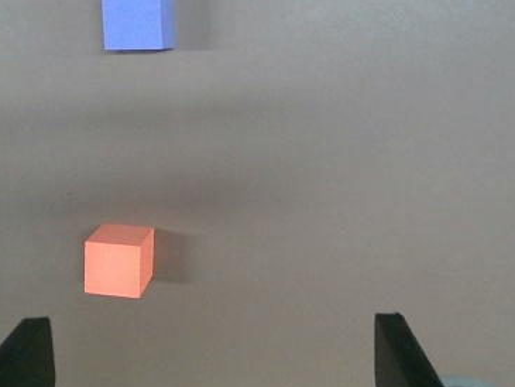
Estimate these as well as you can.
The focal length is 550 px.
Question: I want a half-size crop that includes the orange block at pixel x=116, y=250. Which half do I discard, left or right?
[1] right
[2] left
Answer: 1

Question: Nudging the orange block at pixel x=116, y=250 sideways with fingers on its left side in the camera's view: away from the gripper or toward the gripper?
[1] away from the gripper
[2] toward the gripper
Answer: 2

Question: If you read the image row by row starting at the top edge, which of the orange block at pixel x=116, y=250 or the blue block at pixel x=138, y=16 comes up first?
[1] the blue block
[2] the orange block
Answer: 1

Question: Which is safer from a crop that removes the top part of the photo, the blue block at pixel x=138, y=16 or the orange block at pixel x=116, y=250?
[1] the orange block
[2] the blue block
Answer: 1

